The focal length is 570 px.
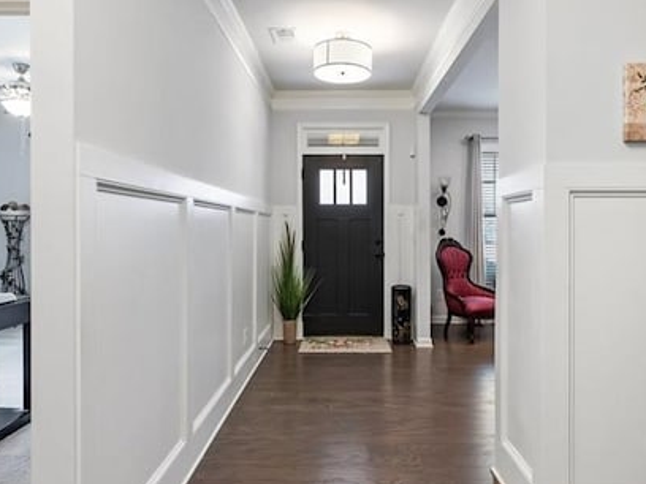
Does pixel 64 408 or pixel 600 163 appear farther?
pixel 600 163

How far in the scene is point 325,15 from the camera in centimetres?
361

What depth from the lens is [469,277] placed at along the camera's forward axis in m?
6.63

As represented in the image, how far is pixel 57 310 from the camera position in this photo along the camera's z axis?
5.01 feet

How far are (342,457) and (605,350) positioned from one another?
139 cm

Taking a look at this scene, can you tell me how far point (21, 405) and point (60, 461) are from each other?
2277 millimetres

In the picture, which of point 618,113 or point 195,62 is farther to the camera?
point 195,62

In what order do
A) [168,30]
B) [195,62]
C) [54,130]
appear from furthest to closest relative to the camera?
[195,62]
[168,30]
[54,130]

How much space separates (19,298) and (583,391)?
3064 millimetres

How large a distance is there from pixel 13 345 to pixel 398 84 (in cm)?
431

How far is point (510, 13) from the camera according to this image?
7.82ft

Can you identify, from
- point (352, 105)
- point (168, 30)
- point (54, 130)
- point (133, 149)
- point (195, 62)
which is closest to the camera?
point (54, 130)

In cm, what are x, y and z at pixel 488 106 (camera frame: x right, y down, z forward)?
(194, -159, 651)

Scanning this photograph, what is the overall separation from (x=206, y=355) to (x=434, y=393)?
1732 millimetres

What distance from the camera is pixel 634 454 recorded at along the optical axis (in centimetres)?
198

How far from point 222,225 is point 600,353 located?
2.18m

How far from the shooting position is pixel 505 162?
8.16 ft

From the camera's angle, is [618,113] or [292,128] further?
[292,128]

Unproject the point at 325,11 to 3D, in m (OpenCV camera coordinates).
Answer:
(0.02, -1.46, 3.56)

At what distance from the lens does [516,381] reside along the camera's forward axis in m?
2.31

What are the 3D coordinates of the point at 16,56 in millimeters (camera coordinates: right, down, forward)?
(-2502, -1527, 4707)

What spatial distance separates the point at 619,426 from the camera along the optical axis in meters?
1.98

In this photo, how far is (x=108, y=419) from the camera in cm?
175
